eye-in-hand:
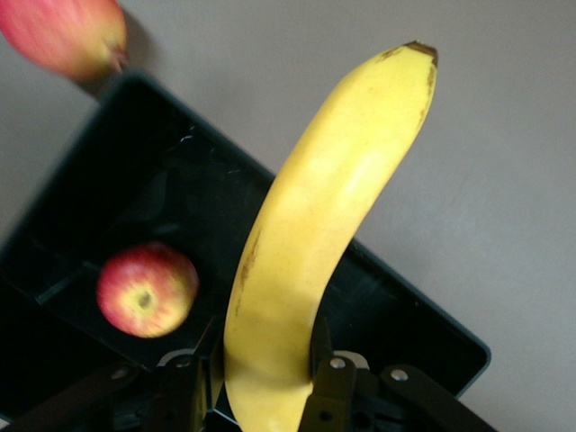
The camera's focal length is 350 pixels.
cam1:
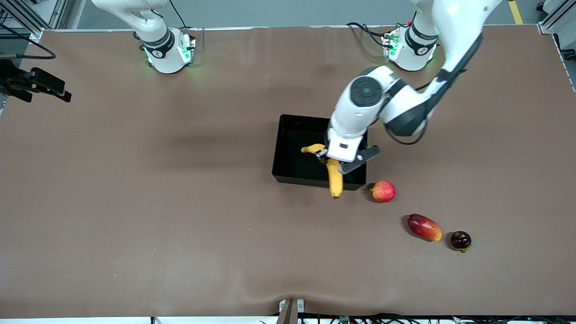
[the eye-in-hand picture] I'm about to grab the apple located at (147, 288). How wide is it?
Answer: 7 centimeters
